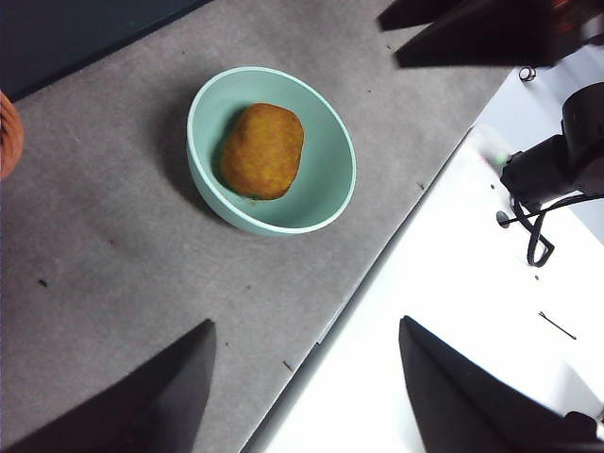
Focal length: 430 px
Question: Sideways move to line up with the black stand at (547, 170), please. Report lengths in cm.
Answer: right: 23.0 cm

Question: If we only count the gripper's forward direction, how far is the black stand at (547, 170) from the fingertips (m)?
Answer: 0.304 m

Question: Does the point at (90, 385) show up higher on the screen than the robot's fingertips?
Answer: no

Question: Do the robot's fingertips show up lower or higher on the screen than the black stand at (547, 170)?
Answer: lower

